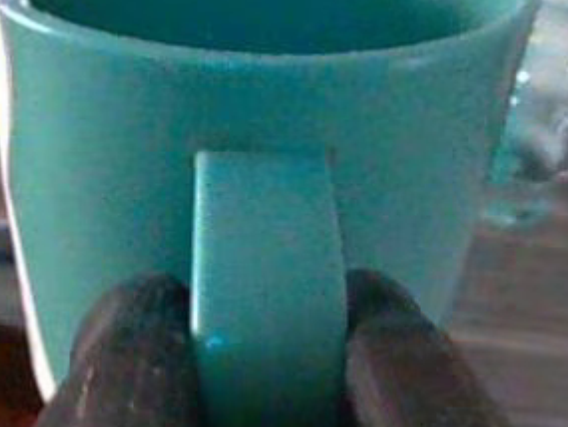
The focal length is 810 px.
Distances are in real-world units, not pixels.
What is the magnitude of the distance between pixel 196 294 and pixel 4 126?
0.176 ft

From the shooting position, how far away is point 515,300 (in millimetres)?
489

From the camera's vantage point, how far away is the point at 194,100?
0.288 ft

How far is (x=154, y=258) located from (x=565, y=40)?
53.2cm

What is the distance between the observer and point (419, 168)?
10.5 cm

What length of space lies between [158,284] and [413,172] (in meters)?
0.037

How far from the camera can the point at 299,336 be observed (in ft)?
0.243

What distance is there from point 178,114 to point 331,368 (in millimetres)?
33

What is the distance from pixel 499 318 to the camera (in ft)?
1.511

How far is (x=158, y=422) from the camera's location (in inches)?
2.47

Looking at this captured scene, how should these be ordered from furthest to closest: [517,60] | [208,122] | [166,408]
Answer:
[517,60] → [208,122] → [166,408]

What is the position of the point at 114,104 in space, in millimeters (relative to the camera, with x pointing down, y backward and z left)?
(-12, -91, 19)

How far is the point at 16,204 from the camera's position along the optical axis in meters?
0.118

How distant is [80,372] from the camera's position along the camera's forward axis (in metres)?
0.070

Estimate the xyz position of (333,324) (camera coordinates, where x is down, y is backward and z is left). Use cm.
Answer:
(1.0, -7.5, -0.4)

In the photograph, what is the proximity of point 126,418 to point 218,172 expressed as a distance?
0.109 feet

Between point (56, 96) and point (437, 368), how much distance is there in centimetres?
5.6

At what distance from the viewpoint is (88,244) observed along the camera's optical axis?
0.105 metres

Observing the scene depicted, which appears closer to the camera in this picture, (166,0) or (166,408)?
(166,408)

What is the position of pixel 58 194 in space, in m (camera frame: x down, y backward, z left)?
(-0.002, -0.105, 0.030)

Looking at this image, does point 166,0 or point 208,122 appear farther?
point 166,0

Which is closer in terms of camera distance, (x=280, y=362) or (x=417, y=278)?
(x=280, y=362)

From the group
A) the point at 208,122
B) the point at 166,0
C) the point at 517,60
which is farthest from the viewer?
the point at 166,0
